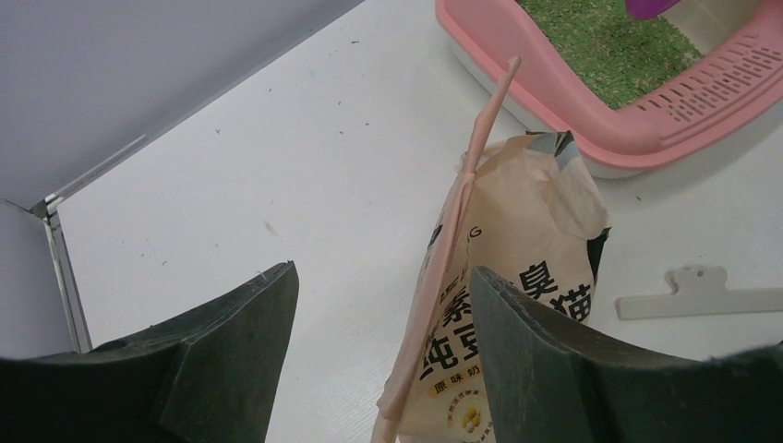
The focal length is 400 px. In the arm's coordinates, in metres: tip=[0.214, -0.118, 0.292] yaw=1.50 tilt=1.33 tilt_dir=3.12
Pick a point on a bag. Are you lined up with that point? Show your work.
Bag: at (523, 221)
Where the gripper would land if lowered straight down: (452, 360)
Gap right in the picture ≈ 0.062 m
Gap up in the picture ≈ 0.049 m
Picture right, in the arm's axes = (cos(yaw), sin(yaw)) = (cos(1.50), sin(1.50)) = (0.071, 0.997)
Picture up, in the arm's axes = (-sin(yaw), cos(yaw)) = (-0.997, 0.071)
Move = gap right · picture right + gap up · picture up = 0.062 · (0.071, 0.997) + 0.049 · (-0.997, 0.071) = (-0.044, 0.065) m
Target = tip + move = (0.214, -0.118) + (-0.044, 0.065) = (0.170, -0.053) m
Distance to move = √((-0.044)² + 0.065²) = 0.078 m
Lined up (within 0.02 m)? 0.078 ≥ 0.02, so no
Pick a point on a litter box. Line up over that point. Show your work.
Litter box: at (637, 137)
Where the gripper would land if lowered straight down: (452, 360)
Gap right in the picture ≈ 0.185 m
Gap up in the picture ≈ 0.178 m
Picture right, in the arm's axes = (cos(yaw), sin(yaw)) = (cos(1.50), sin(1.50)) = (0.071, 0.997)
Picture up, in the arm's axes = (-sin(yaw), cos(yaw)) = (-0.997, 0.071)
Move = gap right · picture right + gap up · picture up = 0.185 · (0.071, 0.997) + 0.178 · (-0.997, 0.071) = (-0.164, 0.197) m
Target = tip + move = (0.214, -0.118) + (-0.164, 0.197) = (0.050, 0.079) m
Distance to move = √((-0.164)² + 0.197²) = 0.256 m
Lined up to begin with (within 0.02 m)? 0.256 ≥ 0.02, so no
